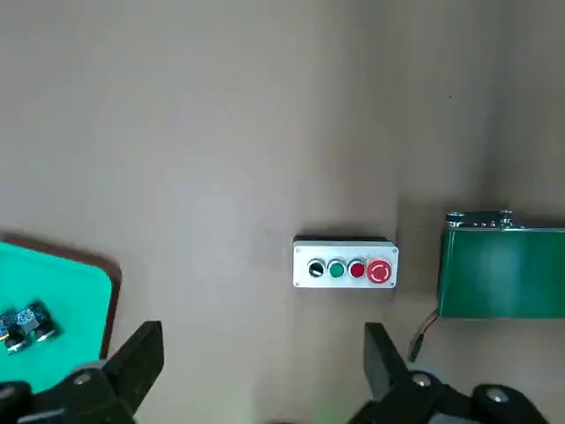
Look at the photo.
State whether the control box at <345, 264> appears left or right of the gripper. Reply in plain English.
The control box at <345, 264> lies to the gripper's right.
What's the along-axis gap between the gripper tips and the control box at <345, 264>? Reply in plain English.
The remaining forward travel before the fingers are even with the control box at <345, 264> is 0.395 m.
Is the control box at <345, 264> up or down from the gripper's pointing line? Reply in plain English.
To aim directly at the control box at <345, 264>, the end effector must shift, in its own frame, down.
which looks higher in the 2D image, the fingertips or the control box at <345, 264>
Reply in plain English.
The control box at <345, 264> is higher in the 2D image.
